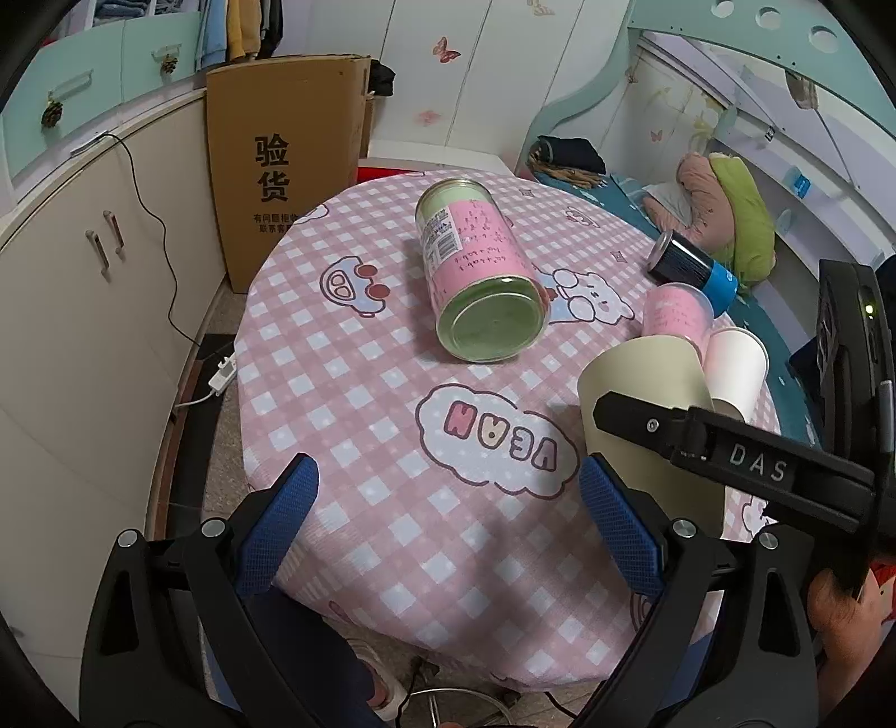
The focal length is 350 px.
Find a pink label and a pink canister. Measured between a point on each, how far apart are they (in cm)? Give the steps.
Pink label: pixel (468, 243), depth ≈ 18.8 cm
Pink canister: pixel (490, 304), depth ≈ 17.9 cm
Difference across the image ≈ 3.8 cm
Depth difference = 18.8 - 17.9 = 0.9 cm
Total distance = sqrt(difference across the image^2 + depth difference^2) = sqrt(3.8^2 + 0.9^2) = 3.9 cm
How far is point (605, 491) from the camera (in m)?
0.089
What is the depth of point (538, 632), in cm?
12.1
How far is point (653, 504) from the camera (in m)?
0.077
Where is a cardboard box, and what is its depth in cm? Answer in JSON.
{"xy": [284, 122], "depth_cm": 67.7}
